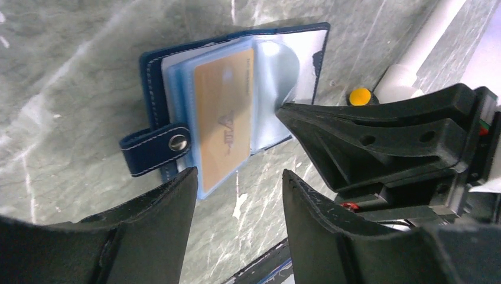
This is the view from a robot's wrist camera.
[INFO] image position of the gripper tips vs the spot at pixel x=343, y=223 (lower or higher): higher
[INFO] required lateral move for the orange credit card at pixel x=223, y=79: left
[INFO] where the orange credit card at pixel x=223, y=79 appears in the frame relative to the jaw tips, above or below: above
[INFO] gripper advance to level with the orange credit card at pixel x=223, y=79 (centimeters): 4.6
